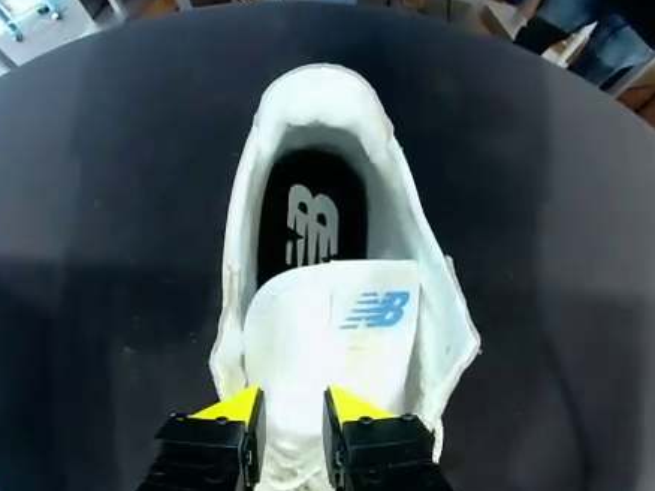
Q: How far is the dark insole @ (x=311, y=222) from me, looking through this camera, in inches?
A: around 7 inches
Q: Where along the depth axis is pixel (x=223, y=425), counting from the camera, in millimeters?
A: around 80 millimeters
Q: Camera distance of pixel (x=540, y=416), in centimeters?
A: around 20 centimeters
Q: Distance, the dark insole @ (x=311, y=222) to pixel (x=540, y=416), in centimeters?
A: around 25 centimeters
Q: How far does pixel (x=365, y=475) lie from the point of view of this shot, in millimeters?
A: around 64 millimeters
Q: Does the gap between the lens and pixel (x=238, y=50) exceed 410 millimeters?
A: no
